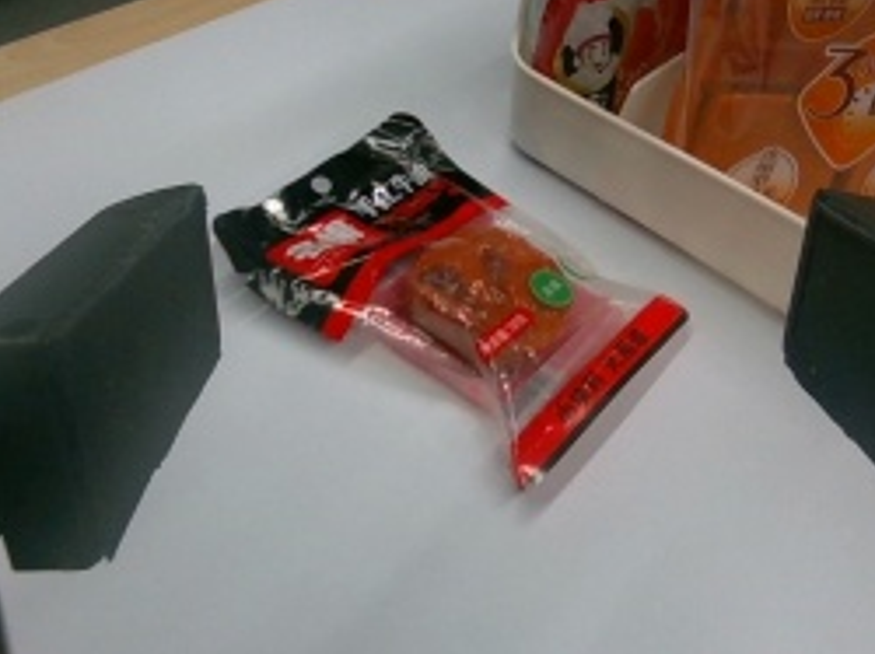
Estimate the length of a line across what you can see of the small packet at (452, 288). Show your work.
True size ≈ 15.2 cm
Endpoints: (300, 178), (609, 402)
Size in the image = √((609 − 300)² + (402 − 178)²) = 382 px
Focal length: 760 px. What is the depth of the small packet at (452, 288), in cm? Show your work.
Distance from the camera = focal length × true size / size in the image = 760 × 15.2 / 382 = 30.2 cm
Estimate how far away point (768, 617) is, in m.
0.224
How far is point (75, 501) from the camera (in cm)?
7.0
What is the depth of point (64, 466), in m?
0.068
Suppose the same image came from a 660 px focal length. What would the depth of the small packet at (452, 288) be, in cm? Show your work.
Distance from the camera = focal length × true size / size in the image = 660 × 15.2 / 382 = 26.3 cm
